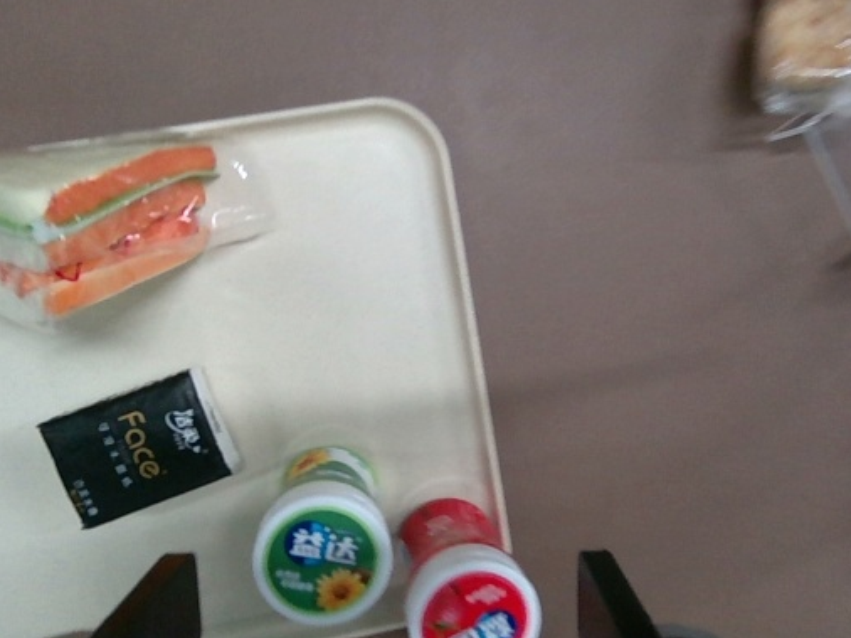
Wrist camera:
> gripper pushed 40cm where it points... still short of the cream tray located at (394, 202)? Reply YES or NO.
NO
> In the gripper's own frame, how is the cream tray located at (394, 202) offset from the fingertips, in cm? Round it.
Left by 1cm, up by 10cm and forward by 19cm
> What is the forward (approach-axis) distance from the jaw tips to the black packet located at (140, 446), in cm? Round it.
14cm
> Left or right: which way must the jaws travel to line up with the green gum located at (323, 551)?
Left
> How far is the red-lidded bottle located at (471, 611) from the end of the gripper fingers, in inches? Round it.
5in
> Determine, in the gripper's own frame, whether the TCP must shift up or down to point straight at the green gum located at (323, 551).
Down
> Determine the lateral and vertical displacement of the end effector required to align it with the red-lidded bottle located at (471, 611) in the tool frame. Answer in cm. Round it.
Right by 2cm and down by 7cm
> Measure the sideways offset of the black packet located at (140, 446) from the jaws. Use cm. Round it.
Left by 13cm
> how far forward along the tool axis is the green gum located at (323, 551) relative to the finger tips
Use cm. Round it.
9cm
